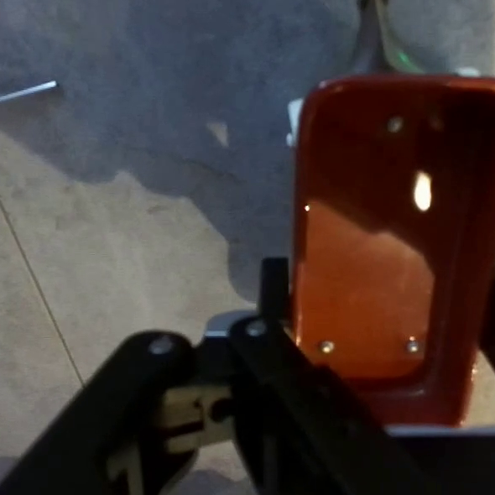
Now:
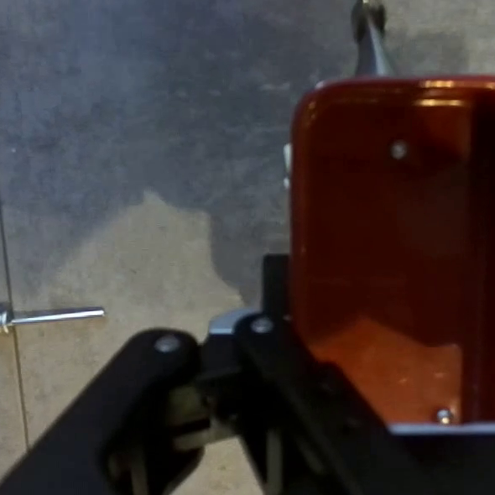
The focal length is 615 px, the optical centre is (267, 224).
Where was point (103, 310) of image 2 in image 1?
[56, 81]
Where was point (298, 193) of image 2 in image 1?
moved
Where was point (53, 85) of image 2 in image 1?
out of view
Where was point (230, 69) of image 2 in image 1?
out of view
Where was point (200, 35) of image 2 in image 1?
out of view
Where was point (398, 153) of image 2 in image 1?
moved
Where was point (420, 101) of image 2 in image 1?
moved
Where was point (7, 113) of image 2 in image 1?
out of view
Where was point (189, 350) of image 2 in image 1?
on the gripper
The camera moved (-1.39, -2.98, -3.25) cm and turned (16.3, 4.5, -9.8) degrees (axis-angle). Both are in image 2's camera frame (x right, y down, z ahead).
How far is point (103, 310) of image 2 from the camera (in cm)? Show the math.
In image 1: (56, 81)
Lens distortion: small
Without the rotation = (56, 81) rotated by (-16.3, -4.5, 9.8) degrees = (21, 219)
Shift in y = 219 - 310 = -91 px
Pixels from centre = 219 - 224 = -5 px
Depth = (focal length × move down - pixels from centre × move ahead) / shift = (615 × (-2.98) - (-5) × (-3.25)) / (-91) = (-1832.7 - 16.25) / (-91) = -1848.95 / (-91) = 20.3 cm
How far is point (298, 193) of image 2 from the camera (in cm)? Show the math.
In image 1: it moved, so can't triangulate
Depth by eye ≈ 13.9 cm
